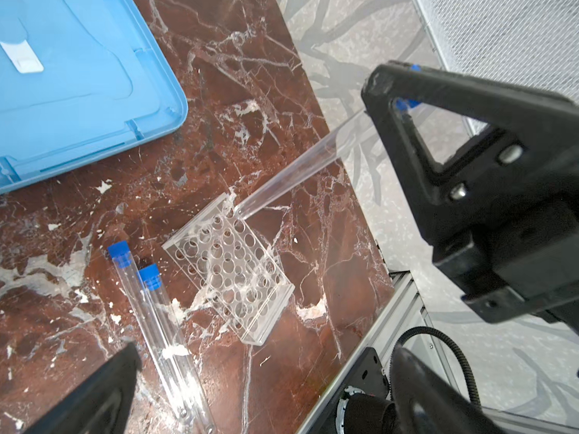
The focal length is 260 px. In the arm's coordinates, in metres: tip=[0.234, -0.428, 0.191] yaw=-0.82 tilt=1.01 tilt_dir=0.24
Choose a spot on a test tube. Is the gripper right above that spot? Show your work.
Test tube: pixel (193, 394)
Where the gripper would land: (134, 341)
Offset right in the picture ≈ 0.060 m
Offset up in the picture ≈ -0.045 m
Picture right, in the arm's axes = (cos(yaw), sin(yaw)) = (cos(-0.82), sin(-0.82)) = (0.682, -0.731)
Picture up, in the arm's axes = (-sin(yaw), cos(yaw)) = (0.731, 0.682)
Move = offset right × picture right + offset up × picture up = 0.060 × (0.682, -0.731) + (-0.045) × (0.731, 0.682) = (0.008, -0.075) m
Target = tip + move = (0.234, -0.428) + (0.008, -0.075) = (0.242, -0.503) m
Length of the move = √(0.008² + (-0.075)²) = 0.075 m
Lined up (within 0.02 m)? 0.075 ≥ 0.02, so no
